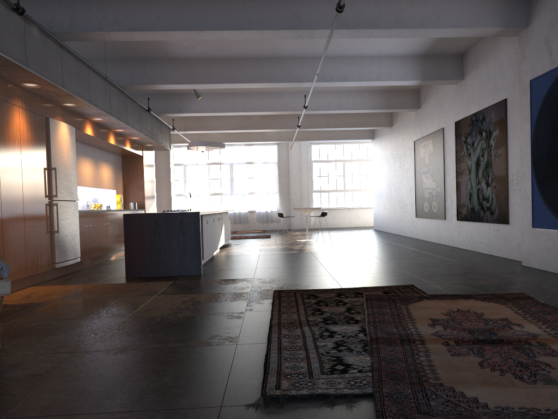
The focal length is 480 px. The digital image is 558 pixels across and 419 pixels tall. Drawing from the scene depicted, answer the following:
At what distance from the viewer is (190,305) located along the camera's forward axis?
16.4 feet

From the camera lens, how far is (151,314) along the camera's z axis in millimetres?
4643

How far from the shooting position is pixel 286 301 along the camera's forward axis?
4990 mm

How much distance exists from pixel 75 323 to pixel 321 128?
12.1 metres

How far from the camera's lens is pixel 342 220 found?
70.4 ft

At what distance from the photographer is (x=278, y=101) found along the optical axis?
1255 cm

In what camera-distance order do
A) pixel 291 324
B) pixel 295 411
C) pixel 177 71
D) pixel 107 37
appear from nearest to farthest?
pixel 295 411 < pixel 291 324 < pixel 107 37 < pixel 177 71

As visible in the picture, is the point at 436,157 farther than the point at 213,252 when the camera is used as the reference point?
Yes

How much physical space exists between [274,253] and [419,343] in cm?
709

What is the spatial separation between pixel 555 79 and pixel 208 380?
233 inches

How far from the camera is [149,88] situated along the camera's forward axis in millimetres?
9735

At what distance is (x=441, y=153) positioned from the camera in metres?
11.2

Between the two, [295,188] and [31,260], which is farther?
[295,188]

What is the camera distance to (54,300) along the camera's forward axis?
5.56 metres

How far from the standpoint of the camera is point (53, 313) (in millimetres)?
4805

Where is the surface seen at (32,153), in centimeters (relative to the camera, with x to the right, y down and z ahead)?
(-374, -94, 677)

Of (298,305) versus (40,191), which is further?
(40,191)

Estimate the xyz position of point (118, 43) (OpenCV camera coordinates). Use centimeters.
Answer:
(-321, -312, 856)

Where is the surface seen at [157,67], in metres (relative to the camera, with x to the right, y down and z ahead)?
(-2.79, -3.00, 9.50)

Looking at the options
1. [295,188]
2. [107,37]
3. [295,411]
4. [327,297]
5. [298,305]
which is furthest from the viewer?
[295,188]

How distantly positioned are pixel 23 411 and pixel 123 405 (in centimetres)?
50

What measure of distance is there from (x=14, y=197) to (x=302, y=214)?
15.4 m

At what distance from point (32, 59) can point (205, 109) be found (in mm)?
6723
